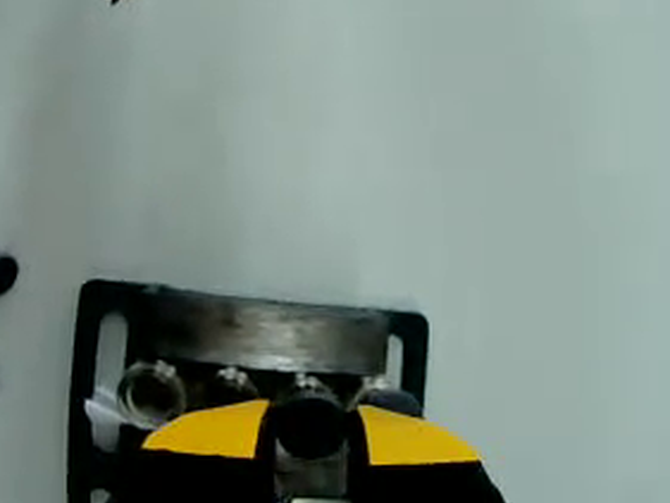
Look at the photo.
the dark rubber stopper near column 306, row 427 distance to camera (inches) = 5.0
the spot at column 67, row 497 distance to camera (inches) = 6.5
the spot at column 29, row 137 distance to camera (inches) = 7.1
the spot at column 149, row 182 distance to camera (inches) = 7.5
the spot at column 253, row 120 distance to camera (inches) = 8.0
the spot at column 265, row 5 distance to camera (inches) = 8.3
